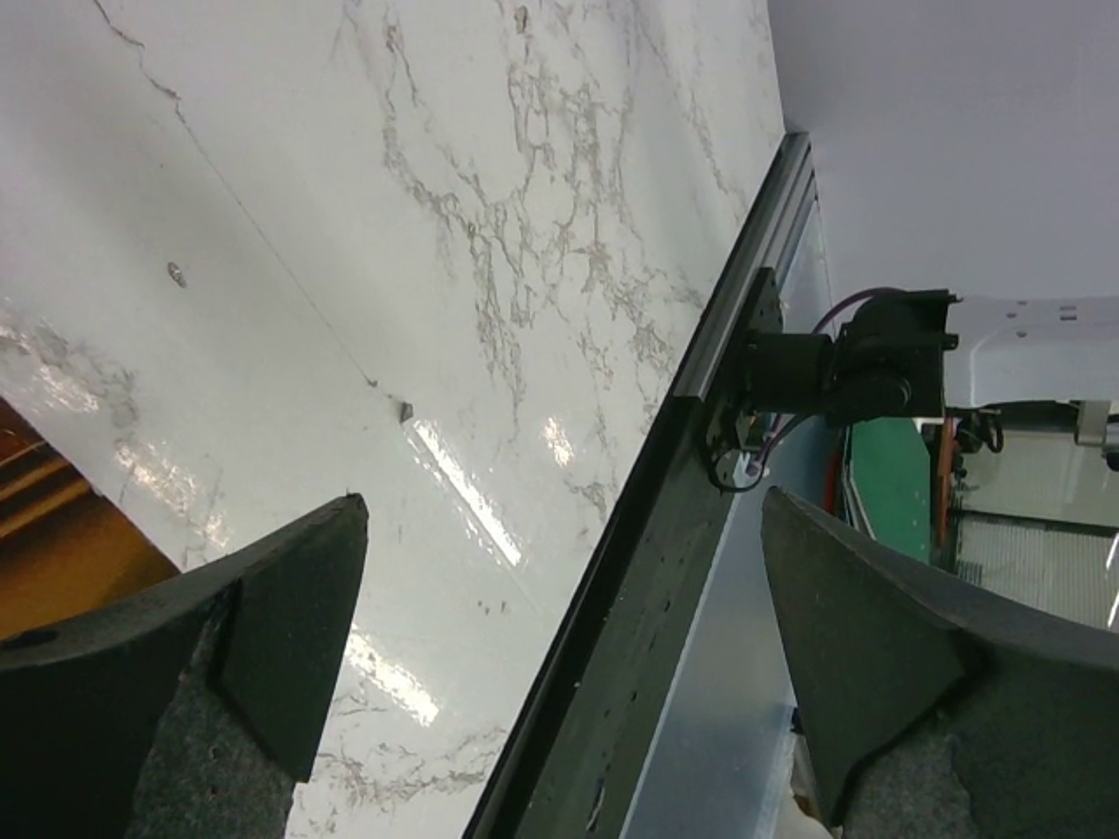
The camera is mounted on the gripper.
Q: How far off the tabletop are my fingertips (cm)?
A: 9.7
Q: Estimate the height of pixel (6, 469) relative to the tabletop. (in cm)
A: 3.3
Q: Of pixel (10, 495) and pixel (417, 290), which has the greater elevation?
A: pixel (10, 495)
